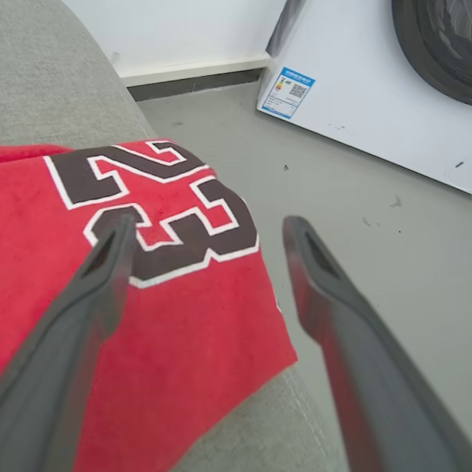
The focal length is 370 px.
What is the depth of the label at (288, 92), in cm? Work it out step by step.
True size ≈ 9.8 cm
Edge pixels: (276, 115), (299, 74)
Size in pixels = √((299 − 276)² + (115 − 74)²) = 47 px
Depth = focal length × true size / size in pixels = 370 × 9.8 / 47 = 77.1 cm
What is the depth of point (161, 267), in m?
0.145
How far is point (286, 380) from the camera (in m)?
0.174
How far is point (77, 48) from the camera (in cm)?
27.7
